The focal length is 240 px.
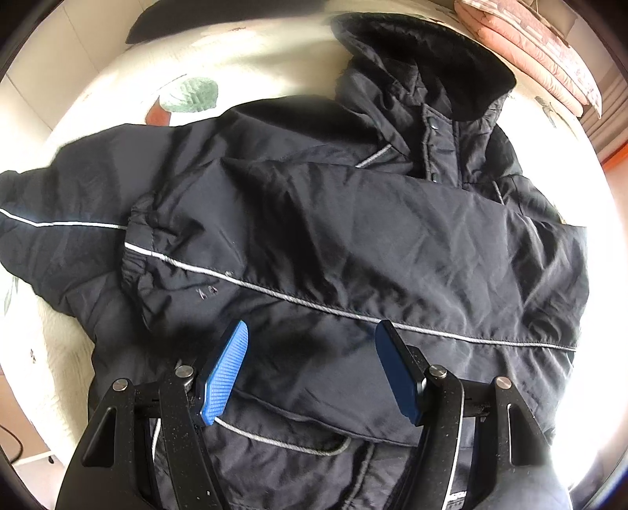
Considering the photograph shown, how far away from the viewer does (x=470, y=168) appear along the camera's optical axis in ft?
0.67

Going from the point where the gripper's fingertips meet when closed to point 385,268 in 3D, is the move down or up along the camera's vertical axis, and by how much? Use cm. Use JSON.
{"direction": "up", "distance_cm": 3.1}

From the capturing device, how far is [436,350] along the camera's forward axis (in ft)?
0.49

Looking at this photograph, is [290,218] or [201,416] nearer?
[201,416]

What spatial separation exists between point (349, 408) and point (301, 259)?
0.333 ft

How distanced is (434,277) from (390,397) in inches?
3.51

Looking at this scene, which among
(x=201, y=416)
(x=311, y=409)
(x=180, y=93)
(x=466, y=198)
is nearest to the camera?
(x=201, y=416)

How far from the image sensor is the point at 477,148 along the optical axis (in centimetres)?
20.5

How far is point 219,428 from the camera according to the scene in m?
0.14

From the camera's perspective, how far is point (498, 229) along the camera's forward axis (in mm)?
174

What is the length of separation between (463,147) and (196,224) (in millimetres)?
271

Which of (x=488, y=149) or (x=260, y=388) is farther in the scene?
(x=488, y=149)

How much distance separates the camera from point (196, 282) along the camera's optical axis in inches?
5.88

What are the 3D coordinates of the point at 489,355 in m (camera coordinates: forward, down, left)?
(0.162, 0.085, -0.158)

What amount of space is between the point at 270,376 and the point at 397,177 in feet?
0.54

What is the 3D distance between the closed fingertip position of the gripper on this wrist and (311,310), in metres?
0.03

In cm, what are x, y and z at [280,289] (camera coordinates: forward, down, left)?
(16.0, 2.0, 2.3)

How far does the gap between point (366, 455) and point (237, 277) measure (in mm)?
171

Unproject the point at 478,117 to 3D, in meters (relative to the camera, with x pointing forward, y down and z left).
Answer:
(0.209, -0.179, -0.206)

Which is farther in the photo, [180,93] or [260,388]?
[180,93]

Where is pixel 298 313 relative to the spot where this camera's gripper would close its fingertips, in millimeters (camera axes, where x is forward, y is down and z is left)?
(24, -2, 11)

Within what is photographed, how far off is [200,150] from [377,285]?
0.20m

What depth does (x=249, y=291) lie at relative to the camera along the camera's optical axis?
0.529ft

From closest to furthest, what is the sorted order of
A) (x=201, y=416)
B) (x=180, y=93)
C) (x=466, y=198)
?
(x=201, y=416), (x=466, y=198), (x=180, y=93)

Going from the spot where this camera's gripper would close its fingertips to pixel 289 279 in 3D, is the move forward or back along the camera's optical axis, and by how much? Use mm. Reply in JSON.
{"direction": "forward", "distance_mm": 30}

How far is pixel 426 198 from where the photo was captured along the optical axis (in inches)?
6.63

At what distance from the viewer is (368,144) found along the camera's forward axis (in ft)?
0.65
